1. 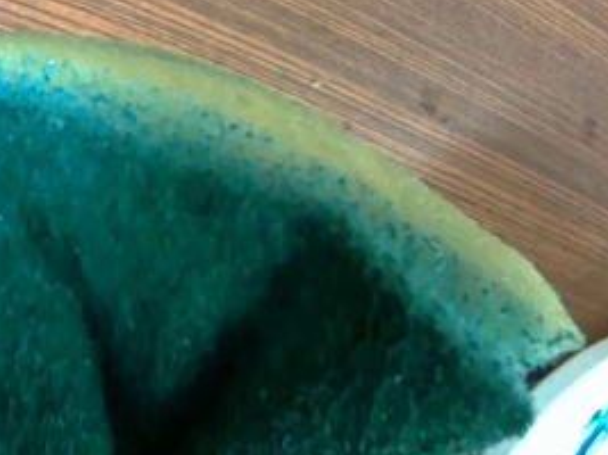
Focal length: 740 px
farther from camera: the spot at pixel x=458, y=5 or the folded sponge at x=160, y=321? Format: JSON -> {"result": "spot at pixel x=458, y=5"}
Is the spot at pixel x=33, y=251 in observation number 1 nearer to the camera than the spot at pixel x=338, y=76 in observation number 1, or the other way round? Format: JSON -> {"result": "spot at pixel x=33, y=251 in observation number 1"}
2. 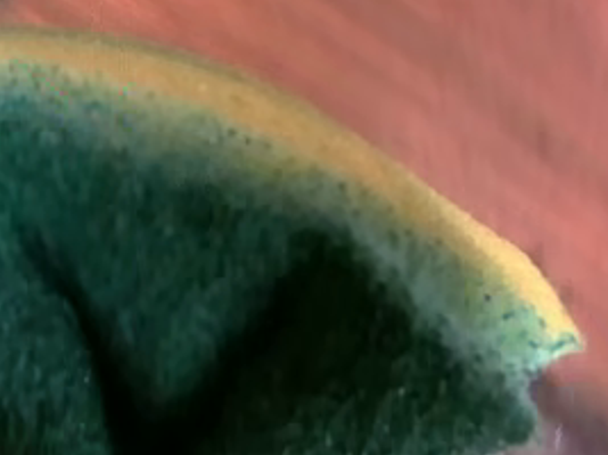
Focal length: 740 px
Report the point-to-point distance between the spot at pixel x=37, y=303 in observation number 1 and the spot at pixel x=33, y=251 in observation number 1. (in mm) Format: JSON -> {"result_mm": 5}
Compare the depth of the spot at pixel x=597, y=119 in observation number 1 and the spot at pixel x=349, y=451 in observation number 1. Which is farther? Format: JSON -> {"result": "spot at pixel x=597, y=119 in observation number 1"}
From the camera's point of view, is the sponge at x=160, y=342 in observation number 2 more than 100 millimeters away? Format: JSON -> {"result": false}
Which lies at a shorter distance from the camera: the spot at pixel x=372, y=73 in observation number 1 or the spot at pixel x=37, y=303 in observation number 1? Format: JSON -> {"result": "spot at pixel x=37, y=303 in observation number 1"}
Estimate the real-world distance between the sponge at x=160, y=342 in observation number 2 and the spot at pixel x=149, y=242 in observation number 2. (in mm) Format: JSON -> {"result_mm": 10}
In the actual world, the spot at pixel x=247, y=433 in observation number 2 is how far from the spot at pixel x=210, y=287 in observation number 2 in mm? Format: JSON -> {"result_mm": 14}
